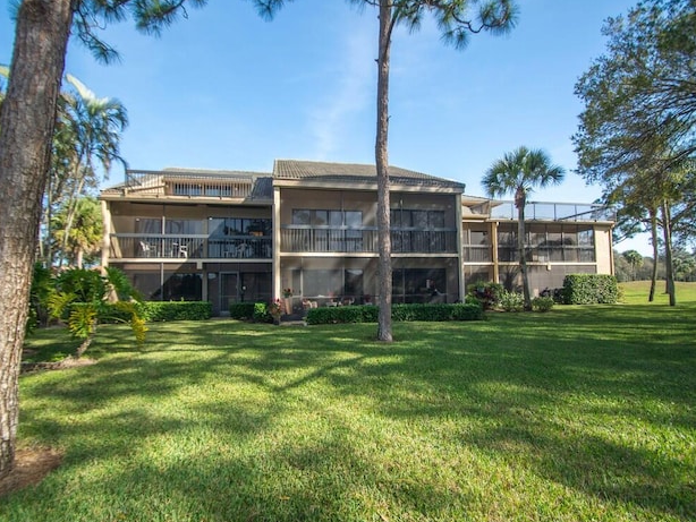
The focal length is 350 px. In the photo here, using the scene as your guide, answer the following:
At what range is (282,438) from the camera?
11.4ft

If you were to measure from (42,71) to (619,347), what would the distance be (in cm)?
1077

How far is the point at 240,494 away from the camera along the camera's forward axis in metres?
2.58

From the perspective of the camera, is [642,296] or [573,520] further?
[642,296]

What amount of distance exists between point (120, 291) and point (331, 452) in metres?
5.98

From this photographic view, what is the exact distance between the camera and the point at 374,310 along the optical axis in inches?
536

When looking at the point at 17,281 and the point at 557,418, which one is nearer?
the point at 17,281

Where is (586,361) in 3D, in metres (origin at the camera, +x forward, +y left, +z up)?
(6.63, -4.43, -1.87)

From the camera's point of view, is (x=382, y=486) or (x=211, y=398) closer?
(x=382, y=486)

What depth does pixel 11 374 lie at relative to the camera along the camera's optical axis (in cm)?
288

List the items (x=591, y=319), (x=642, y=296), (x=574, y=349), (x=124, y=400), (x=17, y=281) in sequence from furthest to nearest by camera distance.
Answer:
1. (x=642, y=296)
2. (x=591, y=319)
3. (x=574, y=349)
4. (x=124, y=400)
5. (x=17, y=281)

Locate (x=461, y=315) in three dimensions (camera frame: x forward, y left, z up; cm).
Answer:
(1432, -459, -219)

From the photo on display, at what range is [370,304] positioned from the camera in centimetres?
1596

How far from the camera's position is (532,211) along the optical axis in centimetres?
2359

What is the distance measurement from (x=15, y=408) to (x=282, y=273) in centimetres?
1326

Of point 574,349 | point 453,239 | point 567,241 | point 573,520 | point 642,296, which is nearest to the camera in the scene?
point 573,520

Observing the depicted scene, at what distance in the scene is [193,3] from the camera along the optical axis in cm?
684

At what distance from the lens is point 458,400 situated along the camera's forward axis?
4564 millimetres

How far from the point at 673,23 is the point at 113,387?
1471 cm

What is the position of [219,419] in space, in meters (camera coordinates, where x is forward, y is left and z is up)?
(3.98, 1.45, -1.78)

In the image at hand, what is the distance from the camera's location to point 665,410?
4.21m

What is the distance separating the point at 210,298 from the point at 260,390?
49.7ft

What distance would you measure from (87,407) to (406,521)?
425cm
